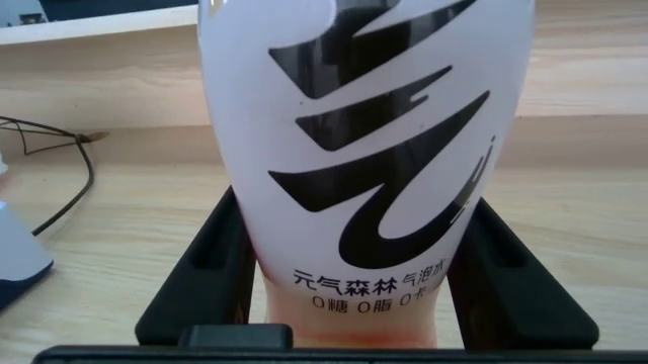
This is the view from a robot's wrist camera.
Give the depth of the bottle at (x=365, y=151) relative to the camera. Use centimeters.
6 centimeters
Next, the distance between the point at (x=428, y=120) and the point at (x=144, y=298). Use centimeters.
27 centimeters
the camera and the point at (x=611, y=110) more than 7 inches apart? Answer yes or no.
yes
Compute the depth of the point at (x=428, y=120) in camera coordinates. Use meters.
0.06 meters
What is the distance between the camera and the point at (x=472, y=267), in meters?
0.09 meters
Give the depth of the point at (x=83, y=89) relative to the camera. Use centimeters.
58 centimeters
